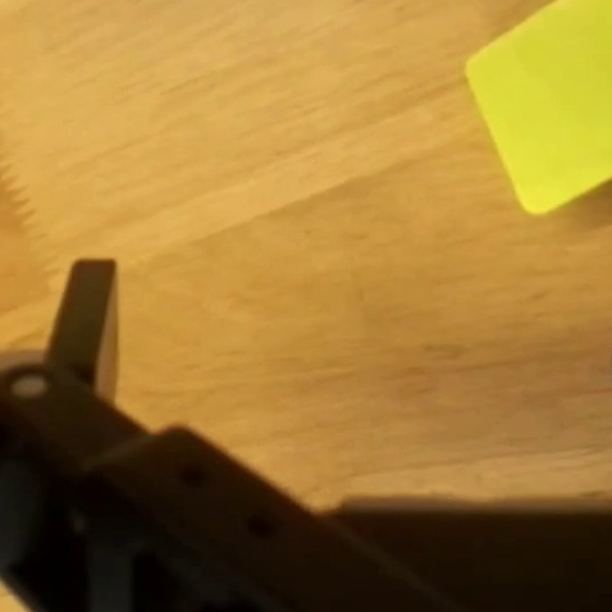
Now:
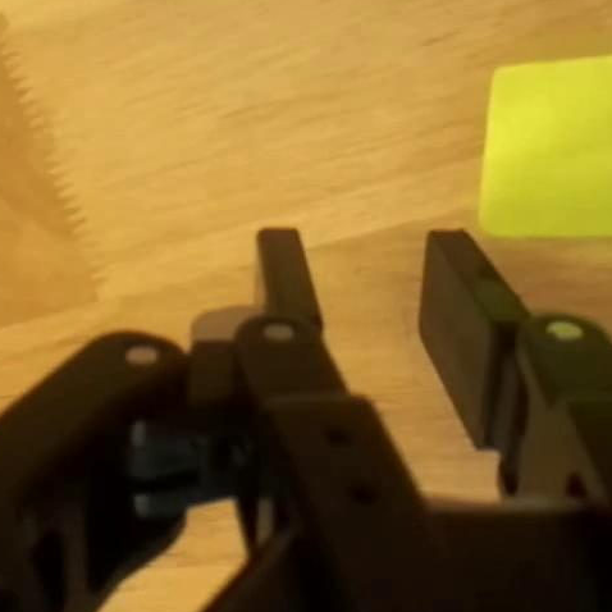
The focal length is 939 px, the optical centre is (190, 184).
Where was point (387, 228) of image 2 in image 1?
[333, 187]
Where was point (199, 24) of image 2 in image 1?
[138, 2]
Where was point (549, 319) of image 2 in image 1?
on the gripper
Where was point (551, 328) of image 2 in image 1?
on the gripper
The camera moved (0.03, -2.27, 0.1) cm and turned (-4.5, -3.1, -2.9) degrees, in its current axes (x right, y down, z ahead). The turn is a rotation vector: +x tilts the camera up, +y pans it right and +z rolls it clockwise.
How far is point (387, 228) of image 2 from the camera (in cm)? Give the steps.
Same point in image 1: (333, 187)
Lens distortion: small
Without the rotation = (333, 187) rotated by (4.5, 3.1, 2.9) degrees = (387, 121)
Parallax in y = 121 - 228 = -107 px
Pixels from centre = 121 - 184 = -63 px
Depth = (focal length * move down - pixels from centre * move ahead) / parallax = (939 * (-2.27) - (-63) * 0.1) / (-107) = (-2131.53 - (-6.3)) / (-107) = -2125.23 / (-107) = 19.9 cm
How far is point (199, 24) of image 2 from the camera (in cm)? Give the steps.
Same point in image 1: (138, 2)
Lens distortion: small
Without the rotation = (138, 2) rotated by (4.5, 3.1, 2.9) degrees = (200, -77)
Parallax in y = -77 - 24 = -101 px
Pixels from centre = -77 - 184 = -261 px
Depth = (focal length * move down - pixels from centre * move ahead) / parallax = (939 * (-2.27) - (-261) * 0.1) / (-101) = (-2131.53 - (-26.1)) / (-101) = -2105.43 / (-101) = 20.8 cm
